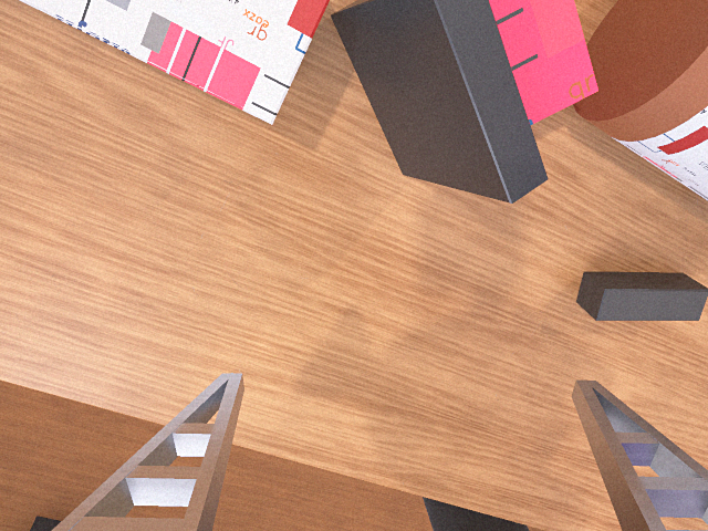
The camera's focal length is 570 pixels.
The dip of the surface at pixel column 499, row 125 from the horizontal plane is 16 degrees.
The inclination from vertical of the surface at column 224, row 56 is 90 degrees.
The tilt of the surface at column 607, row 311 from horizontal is 1 degree.
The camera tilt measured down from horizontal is 65 degrees.
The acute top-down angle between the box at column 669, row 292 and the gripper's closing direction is 4 degrees.
